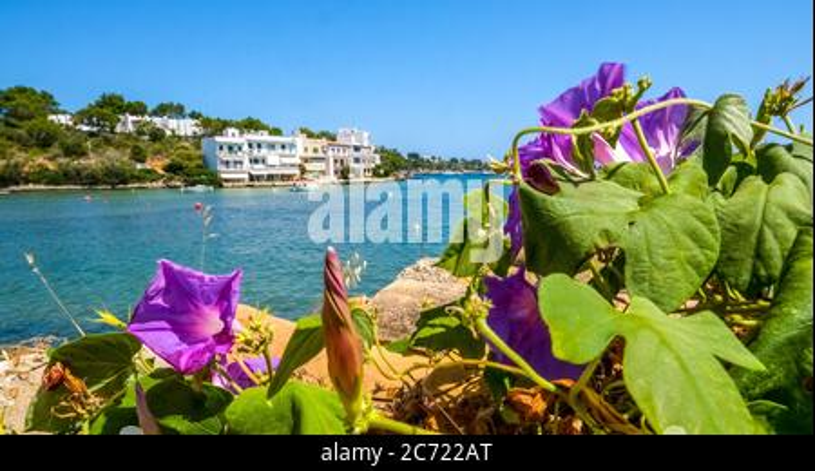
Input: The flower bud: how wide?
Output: ~13 mm
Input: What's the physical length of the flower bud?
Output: ~68 mm
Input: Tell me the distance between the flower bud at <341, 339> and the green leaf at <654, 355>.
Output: ~119 mm
